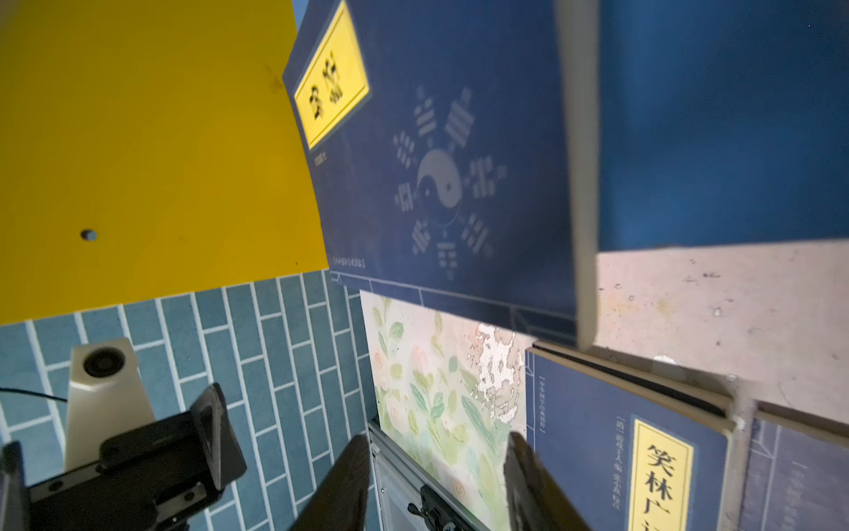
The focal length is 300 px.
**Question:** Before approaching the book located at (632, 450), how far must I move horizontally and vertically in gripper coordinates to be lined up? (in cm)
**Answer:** right: 13.7; down: 9.9

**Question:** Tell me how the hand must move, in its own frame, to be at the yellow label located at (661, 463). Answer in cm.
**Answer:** right: 14.6; down: 9.3; forward: 5.5

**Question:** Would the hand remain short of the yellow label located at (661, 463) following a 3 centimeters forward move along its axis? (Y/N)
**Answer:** Y

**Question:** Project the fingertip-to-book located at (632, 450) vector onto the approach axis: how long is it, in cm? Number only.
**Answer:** 6.7

